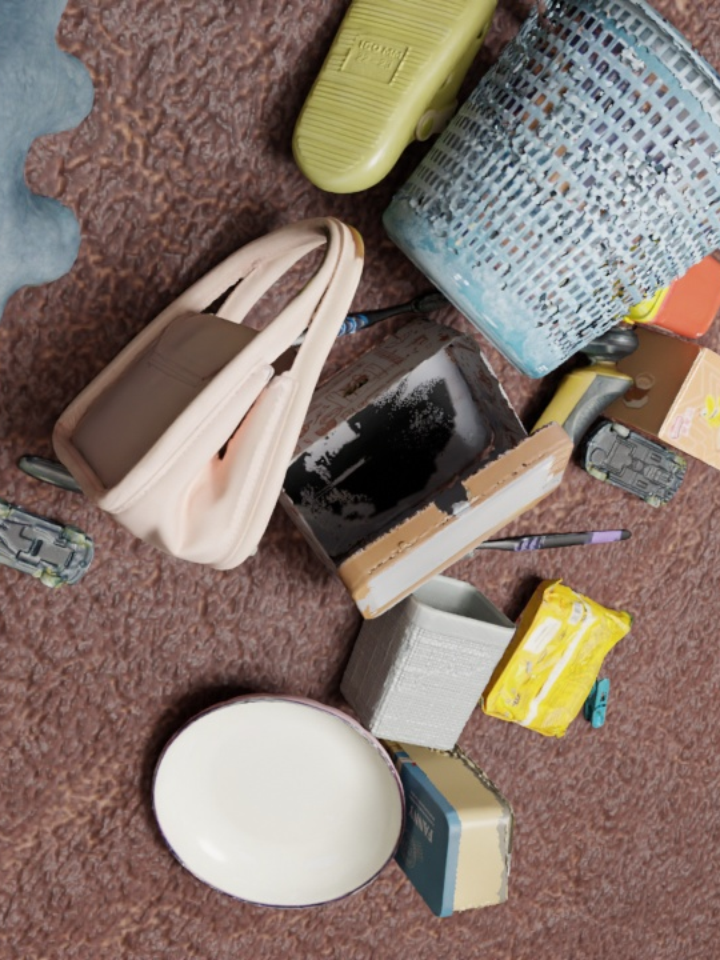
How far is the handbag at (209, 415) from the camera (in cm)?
76.6
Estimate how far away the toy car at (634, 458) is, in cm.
100.6
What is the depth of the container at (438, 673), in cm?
94.7
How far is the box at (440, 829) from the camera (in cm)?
93.8
